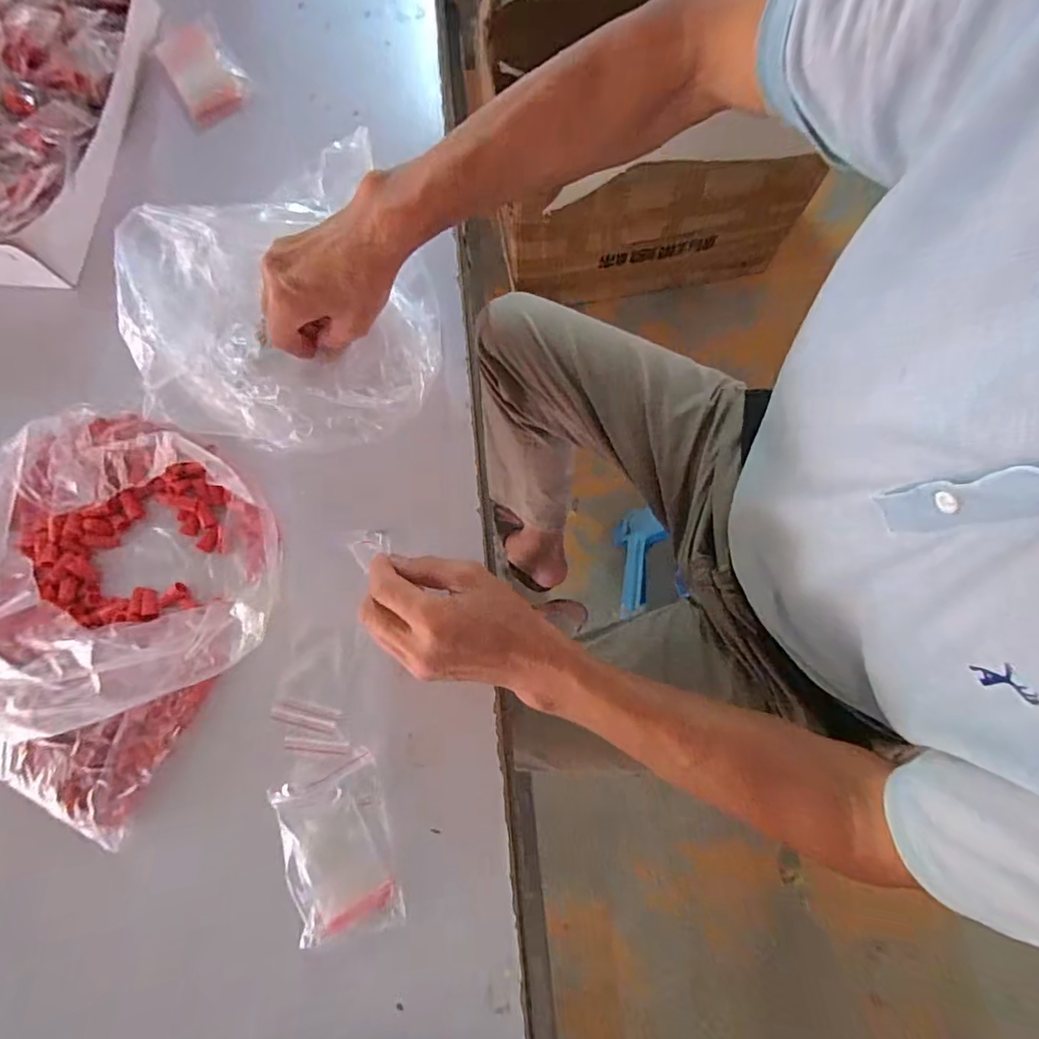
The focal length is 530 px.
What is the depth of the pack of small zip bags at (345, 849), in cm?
36.4
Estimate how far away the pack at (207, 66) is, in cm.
53.1
